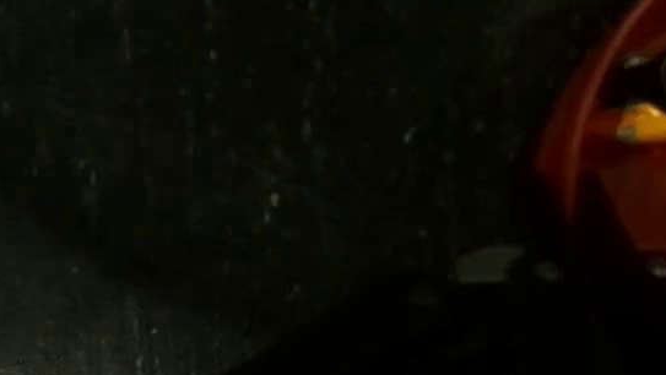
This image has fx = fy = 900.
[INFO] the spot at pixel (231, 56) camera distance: 7.9 inches
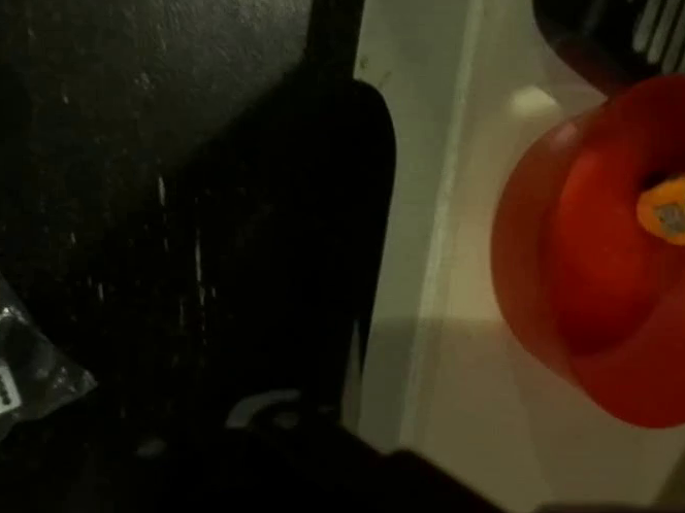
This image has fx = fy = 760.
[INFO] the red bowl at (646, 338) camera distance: 11.4 inches
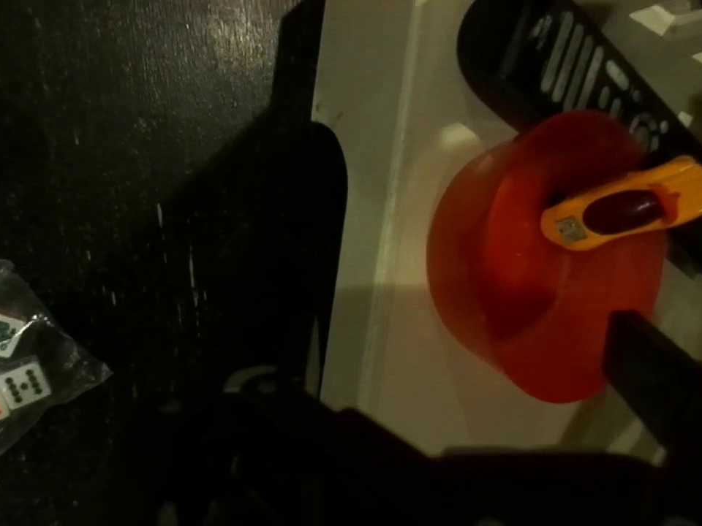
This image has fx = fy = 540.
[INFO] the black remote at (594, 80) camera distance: 9.3 inches
